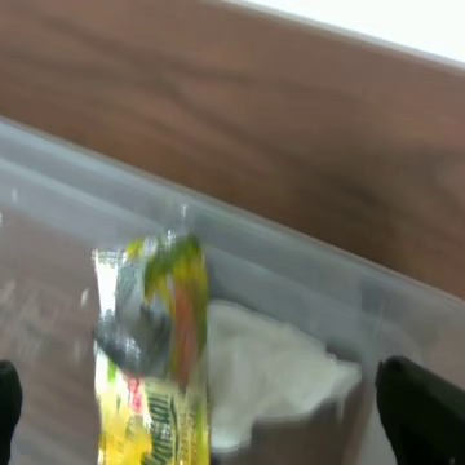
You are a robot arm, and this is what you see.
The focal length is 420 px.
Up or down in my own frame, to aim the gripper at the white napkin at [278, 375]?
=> down
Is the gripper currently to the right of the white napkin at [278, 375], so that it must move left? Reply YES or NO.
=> NO
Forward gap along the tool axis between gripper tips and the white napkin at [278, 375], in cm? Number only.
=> 9
